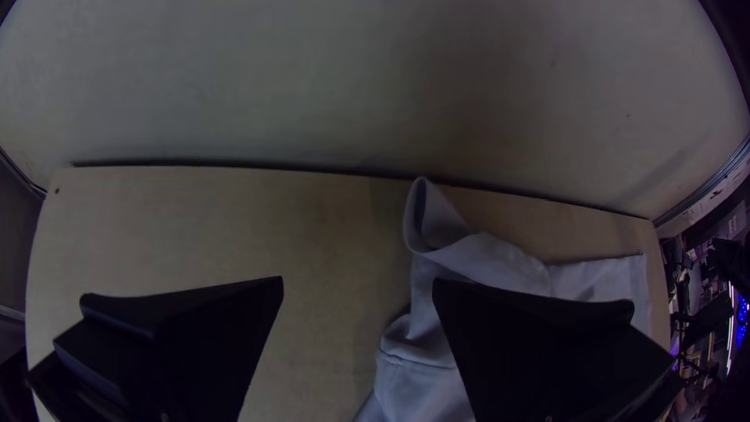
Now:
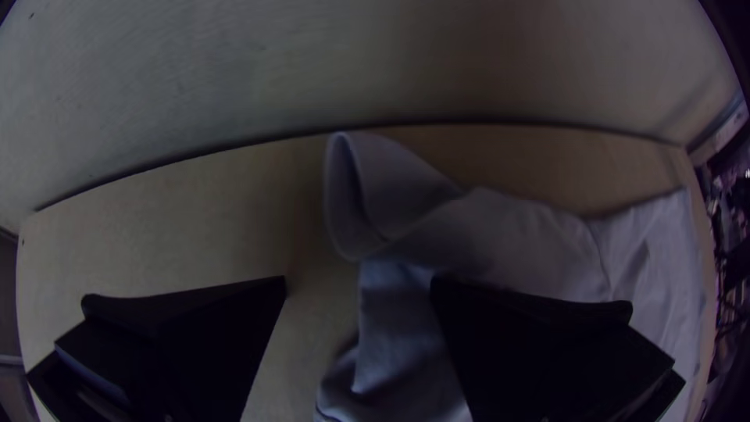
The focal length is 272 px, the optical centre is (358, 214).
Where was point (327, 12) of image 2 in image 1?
[423, 117]
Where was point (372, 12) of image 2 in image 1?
[446, 122]
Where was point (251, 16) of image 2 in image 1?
[383, 105]
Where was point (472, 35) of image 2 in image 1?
[493, 142]
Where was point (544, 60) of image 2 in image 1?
[534, 159]
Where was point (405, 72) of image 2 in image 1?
[448, 157]
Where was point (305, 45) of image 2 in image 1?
[402, 131]
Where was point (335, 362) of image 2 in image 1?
[393, 327]
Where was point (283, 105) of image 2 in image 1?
[368, 160]
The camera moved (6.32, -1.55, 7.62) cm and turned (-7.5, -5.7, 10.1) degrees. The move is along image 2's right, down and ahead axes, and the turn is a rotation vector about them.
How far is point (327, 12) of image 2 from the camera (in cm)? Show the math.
In image 1: (423, 117)
Lens distortion: too large to triangulate
Depth by eye ≈ 9.2 cm
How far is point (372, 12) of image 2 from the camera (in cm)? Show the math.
In image 1: (446, 122)
Lens distortion: too large to triangulate
Depth by eye ≈ 9.5 cm
